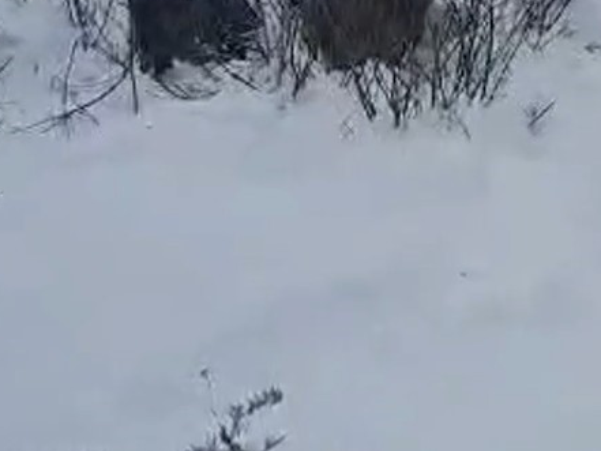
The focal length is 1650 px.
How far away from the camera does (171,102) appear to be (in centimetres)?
656

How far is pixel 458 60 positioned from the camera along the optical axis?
6.11 meters

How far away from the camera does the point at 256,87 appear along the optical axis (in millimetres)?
6589

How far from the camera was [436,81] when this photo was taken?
19.8 feet

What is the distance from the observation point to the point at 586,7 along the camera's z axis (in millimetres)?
7114

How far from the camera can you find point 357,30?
6.23 metres

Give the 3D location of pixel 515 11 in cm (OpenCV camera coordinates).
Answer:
(87, -87, 664)

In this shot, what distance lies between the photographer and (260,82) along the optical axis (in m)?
6.65

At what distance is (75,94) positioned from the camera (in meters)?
6.85

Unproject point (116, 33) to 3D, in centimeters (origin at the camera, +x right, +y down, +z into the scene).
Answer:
(-82, -86, 740)

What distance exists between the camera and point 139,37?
23.2 ft
